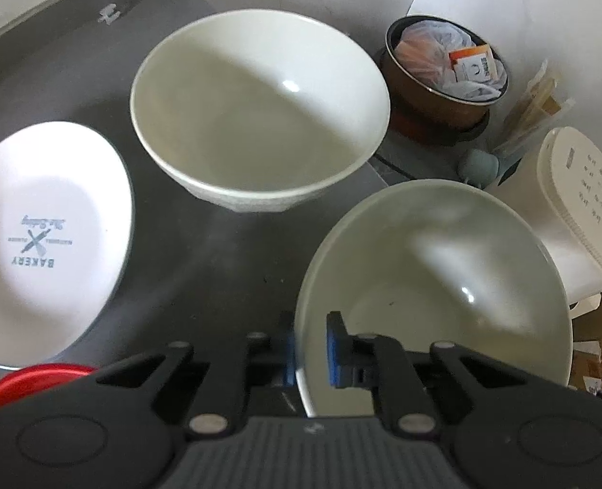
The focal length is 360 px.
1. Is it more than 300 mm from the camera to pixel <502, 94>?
yes
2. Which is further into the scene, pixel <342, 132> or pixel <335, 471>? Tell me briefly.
As for pixel <342, 132> and pixel <335, 471>, the farther away is pixel <342, 132>.
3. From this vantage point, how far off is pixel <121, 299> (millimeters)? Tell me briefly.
Seen from the camera, pixel <121, 299> lies at a depth of 211 mm.
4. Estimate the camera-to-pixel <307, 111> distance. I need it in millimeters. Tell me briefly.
Pixel <307, 111> has a depth from the camera of 253 mm.
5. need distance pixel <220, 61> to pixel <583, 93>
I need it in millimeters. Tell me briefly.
Measured point to point, pixel <220, 61> and pixel <583, 93> are 674 mm apart.
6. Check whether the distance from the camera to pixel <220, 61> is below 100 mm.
no
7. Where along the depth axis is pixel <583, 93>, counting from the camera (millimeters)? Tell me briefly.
Pixel <583, 93> sits 481 mm from the camera.
